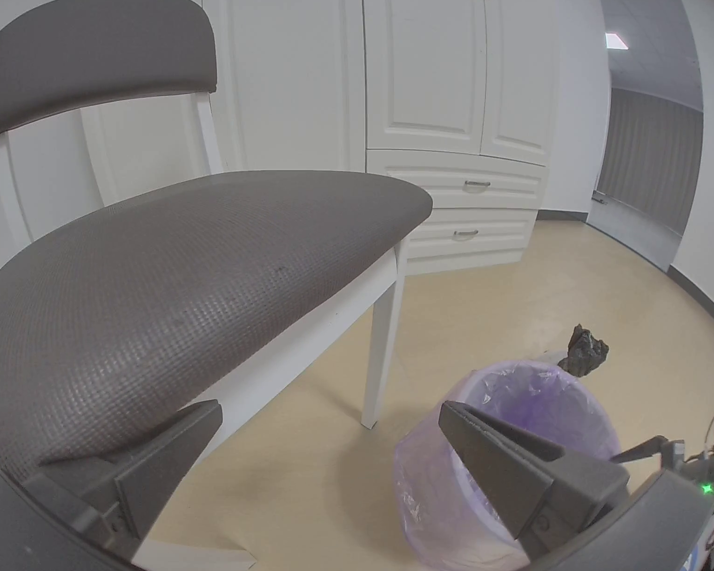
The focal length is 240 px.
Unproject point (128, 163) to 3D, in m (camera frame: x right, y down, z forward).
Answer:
(-0.596, -0.334, 0.424)

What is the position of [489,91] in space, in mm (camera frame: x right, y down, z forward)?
(437, -607, 589)

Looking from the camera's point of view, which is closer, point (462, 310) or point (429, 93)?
point (429, 93)

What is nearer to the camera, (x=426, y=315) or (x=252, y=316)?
(x=252, y=316)

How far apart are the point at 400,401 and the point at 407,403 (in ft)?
0.05

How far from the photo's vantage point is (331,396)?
0.49m

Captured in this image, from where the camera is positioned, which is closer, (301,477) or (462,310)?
(301,477)

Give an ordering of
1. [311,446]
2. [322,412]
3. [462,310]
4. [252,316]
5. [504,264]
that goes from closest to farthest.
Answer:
[252,316], [311,446], [322,412], [462,310], [504,264]

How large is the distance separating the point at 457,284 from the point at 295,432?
28.96 inches

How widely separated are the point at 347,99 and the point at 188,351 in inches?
27.09

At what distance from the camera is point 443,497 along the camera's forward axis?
17.8 centimetres

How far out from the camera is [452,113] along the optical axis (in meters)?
0.61

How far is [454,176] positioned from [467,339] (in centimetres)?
50.2

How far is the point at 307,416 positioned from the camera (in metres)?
0.44

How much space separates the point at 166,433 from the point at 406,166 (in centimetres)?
75.7

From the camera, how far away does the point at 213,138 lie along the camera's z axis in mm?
338

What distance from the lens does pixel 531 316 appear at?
727mm

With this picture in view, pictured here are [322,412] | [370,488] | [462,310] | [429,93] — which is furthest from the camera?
[462,310]

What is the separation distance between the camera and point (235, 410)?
0.10 metres

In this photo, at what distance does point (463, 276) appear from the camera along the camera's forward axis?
924 millimetres

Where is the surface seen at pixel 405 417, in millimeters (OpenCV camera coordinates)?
(105, 270, 457)

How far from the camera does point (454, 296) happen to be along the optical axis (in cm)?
81.3

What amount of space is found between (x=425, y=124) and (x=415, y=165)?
12.3 centimetres
